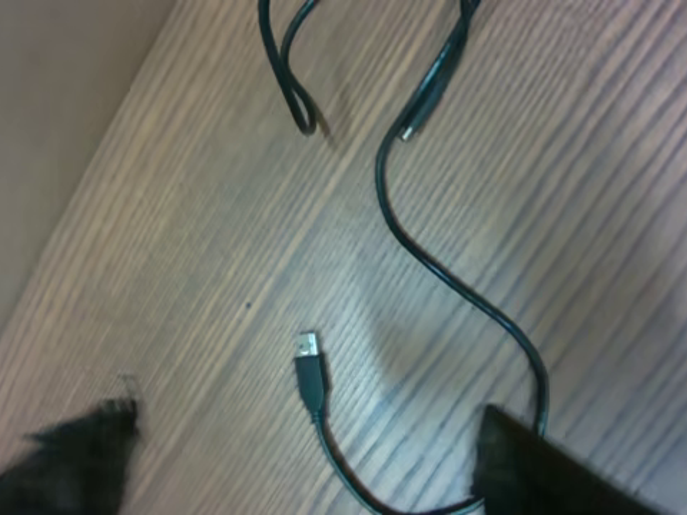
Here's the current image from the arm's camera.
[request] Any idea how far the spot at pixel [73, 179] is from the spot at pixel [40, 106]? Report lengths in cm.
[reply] 5.8 centimetres
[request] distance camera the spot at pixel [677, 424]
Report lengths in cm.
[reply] 21.1 centimetres
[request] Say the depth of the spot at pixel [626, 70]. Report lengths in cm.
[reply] 22.6 centimetres
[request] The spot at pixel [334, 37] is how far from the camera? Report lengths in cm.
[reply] 26.7 centimetres
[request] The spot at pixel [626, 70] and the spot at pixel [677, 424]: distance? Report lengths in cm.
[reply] 16.1 centimetres
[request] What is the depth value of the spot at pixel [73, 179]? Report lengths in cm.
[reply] 30.9 centimetres
